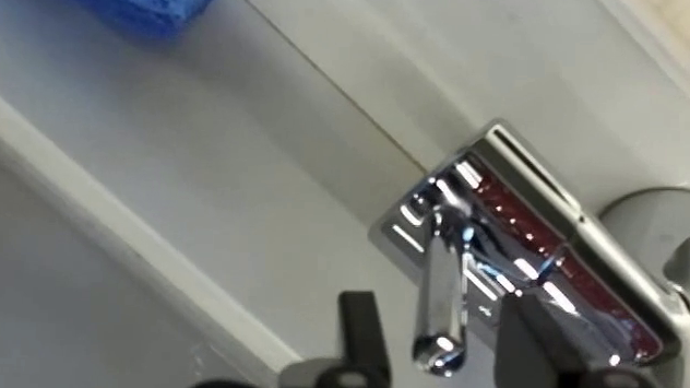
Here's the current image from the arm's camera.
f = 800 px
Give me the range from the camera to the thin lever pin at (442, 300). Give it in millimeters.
~172 mm
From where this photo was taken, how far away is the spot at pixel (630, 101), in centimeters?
~26.0 cm
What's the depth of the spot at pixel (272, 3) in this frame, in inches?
~11.3 in
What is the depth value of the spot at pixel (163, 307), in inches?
~9.0 in
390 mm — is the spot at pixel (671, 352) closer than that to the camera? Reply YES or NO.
YES
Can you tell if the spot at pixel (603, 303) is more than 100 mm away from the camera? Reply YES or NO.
YES
